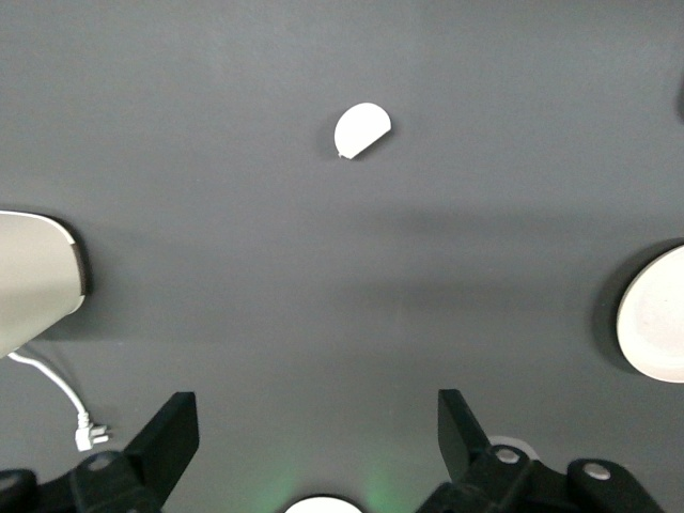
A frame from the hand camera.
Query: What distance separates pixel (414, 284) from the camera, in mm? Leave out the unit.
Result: 526
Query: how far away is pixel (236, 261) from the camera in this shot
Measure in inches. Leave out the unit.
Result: 20.6
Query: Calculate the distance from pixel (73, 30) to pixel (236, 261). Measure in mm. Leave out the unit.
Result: 302
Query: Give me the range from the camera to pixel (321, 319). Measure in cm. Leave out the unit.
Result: 54.6
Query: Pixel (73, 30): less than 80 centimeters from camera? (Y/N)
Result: Y.
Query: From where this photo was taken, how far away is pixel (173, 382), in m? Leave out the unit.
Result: 0.587
